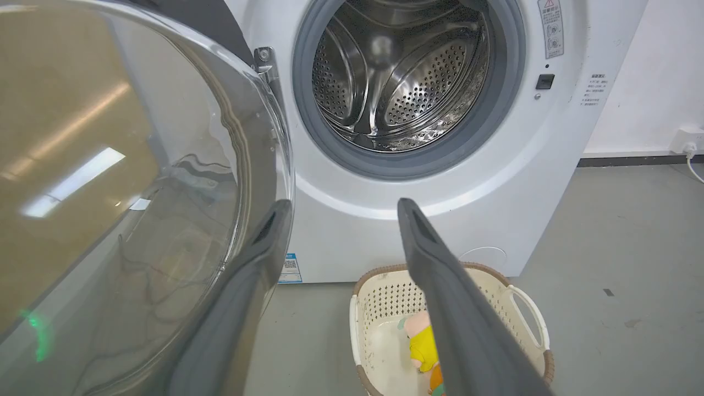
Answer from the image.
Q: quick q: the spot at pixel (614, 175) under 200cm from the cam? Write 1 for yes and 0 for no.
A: 1
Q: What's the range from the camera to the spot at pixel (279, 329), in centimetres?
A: 60.2cm
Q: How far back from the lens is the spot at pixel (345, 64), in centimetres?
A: 72.2cm
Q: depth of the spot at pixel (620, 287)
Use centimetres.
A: 61.5cm
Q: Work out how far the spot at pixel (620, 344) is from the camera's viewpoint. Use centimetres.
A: 51.3cm
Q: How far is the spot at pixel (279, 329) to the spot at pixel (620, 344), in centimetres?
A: 72.1cm
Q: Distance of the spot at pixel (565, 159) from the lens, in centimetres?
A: 44.1cm
